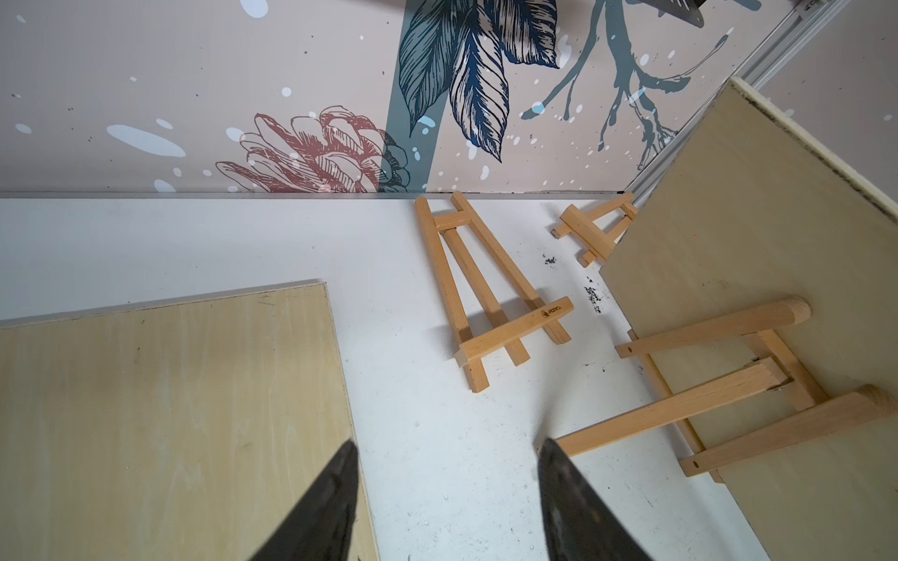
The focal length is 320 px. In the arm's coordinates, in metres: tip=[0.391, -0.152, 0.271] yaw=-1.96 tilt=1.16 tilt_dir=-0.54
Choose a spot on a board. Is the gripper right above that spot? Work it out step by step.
Board: at (777, 244)
Spot straight below the gripper: (356, 510)
Gap right in the image ≈ 0.273 m
Gap up in the image ≈ 0.153 m
Image right, in the arm's axes = (cos(yaw), sin(yaw)) = (cos(-1.96), sin(-1.96)) = (-0.379, -0.925)
Image up, in the arm's axes = (-sin(yaw), cos(yaw)) = (0.925, -0.379)
Move = gap right · image right + gap up · image up = 0.273 · (-0.379, -0.925) + 0.153 · (0.925, -0.379) = (0.038, -0.311) m
New position = tip + move = (0.391, -0.152) + (0.038, -0.311) = (0.429, -0.463) m
Length of the move = √(0.038² + (-0.311)²) = 0.313 m
Lined up (within 0.02 m)? 0.313 ≥ 0.02, so no
